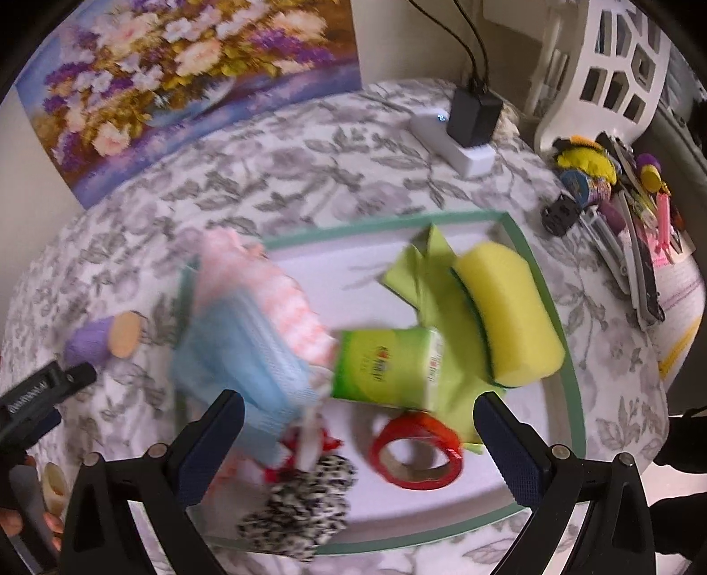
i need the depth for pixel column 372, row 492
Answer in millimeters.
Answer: 151 mm
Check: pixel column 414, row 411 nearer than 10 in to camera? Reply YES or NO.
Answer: YES
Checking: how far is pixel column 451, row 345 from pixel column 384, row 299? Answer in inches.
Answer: 2.6 in
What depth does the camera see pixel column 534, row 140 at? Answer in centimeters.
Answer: 30.8 cm
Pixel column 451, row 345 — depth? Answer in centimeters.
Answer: 17.4 cm
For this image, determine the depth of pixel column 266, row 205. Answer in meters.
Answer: 0.275 m
